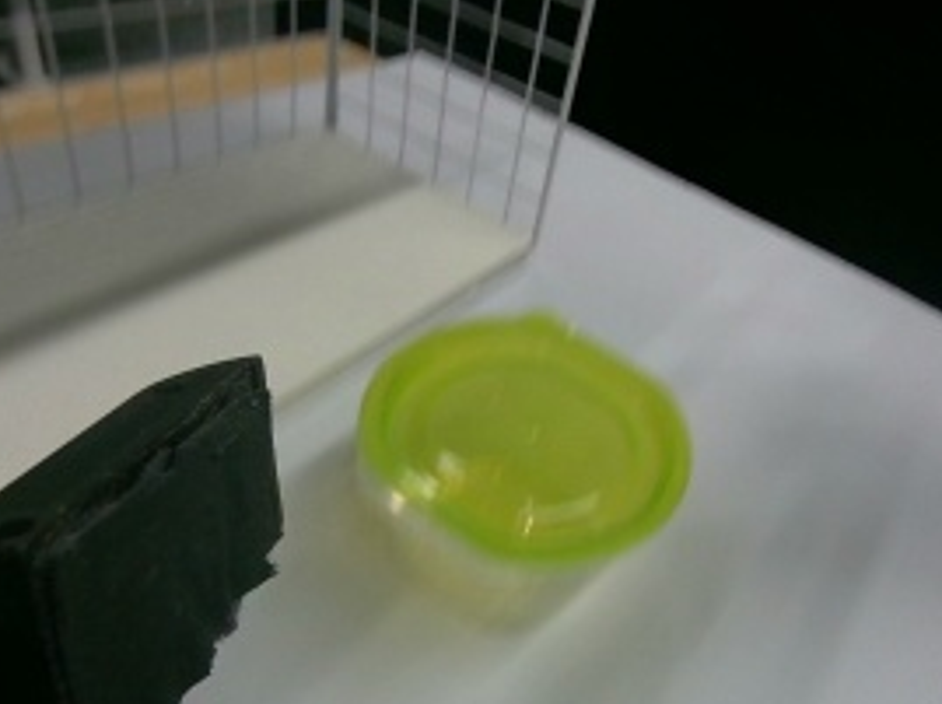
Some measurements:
Question: How wide is the container, so I know how far to open the claw? Use a full sentence.
Answer: To fit around the container, the fingers should spread 10.6cm.

Question: Looking at this photo, what's the depth of the container? Use a full sentence.
Answer: In camera coordinates, the container has a depth of 24.2cm.

